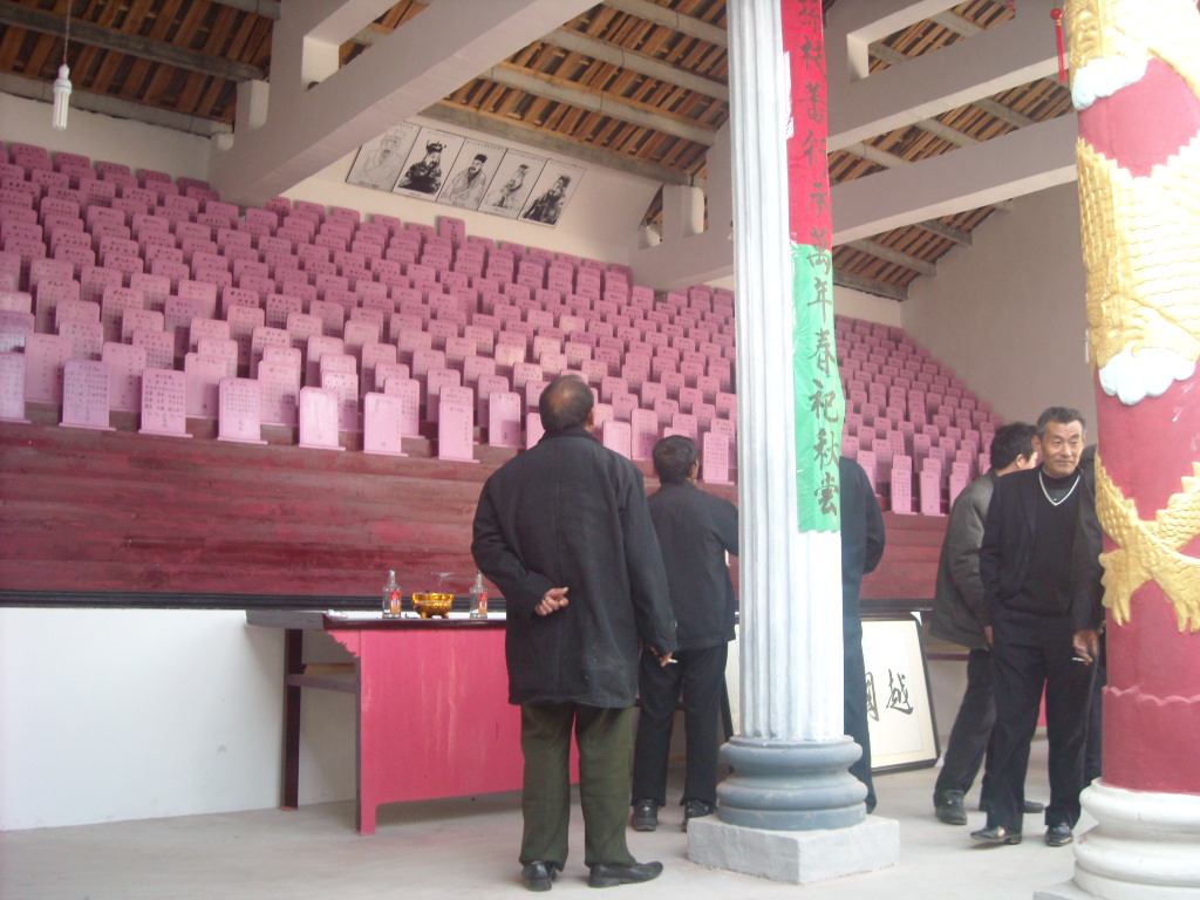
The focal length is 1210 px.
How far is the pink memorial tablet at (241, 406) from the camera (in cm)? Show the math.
Edges: (241, 377), (241, 442)
Real size ~ 33.9 cm
Size in pixels = 442 - 377 = 65 px
Distance from the camera = focal length * real size / size in pixels = 1210 * 33.9 / 65 = 631.1 cm
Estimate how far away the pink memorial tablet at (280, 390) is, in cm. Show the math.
Edges: (279, 363), (275, 425)
Real size ~ 34.0 cm
Size in pixels = sqrt((279 - 275)**2 + (425 - 363)**2) = 62 px
Distance from the camera = focal length * real size / size in pixels = 1210 * 34.0 / 62 = 663.5 cm
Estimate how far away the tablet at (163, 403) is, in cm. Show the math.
Edges: (163, 369), (163, 435)
Real size ~ 28.7 cm
Size in pixels = 435 - 369 = 66 px
Distance from the camera = focal length * real size / size in pixels = 1210 * 28.7 / 66 = 526.2 cm
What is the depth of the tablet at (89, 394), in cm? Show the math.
Edges: (85, 359), (85, 429)
Real size ~ 28.9 cm
Size in pixels = 429 - 359 = 70 px
Distance from the camera = focal length * real size / size in pixels = 1210 * 28.9 / 70 = 499.6 cm
